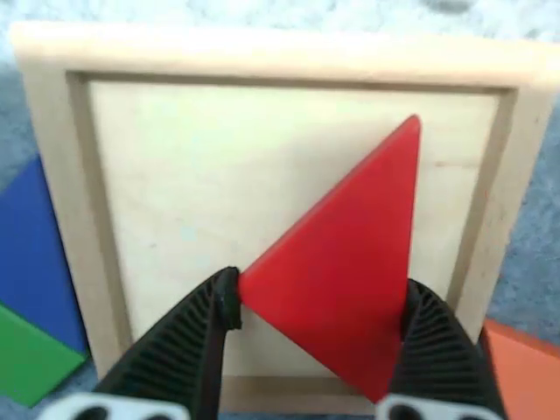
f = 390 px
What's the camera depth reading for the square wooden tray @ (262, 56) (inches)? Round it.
3

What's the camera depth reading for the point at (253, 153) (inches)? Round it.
4

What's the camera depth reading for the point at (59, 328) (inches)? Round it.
5

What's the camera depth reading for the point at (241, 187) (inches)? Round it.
4

